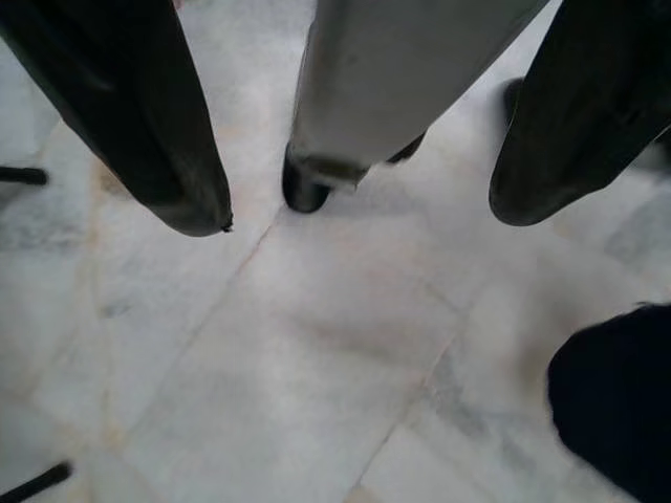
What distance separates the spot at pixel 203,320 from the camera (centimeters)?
Roughly 56.5 cm.

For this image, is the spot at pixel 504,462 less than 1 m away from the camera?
Yes.

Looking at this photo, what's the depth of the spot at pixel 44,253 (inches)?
Roughly 21.7 in.

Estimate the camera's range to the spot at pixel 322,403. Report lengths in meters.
Roughly 0.579 m.

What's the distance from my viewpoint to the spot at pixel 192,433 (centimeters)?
Roughly 56.0 cm.

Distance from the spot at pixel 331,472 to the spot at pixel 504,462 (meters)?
Roughly 0.256 m.

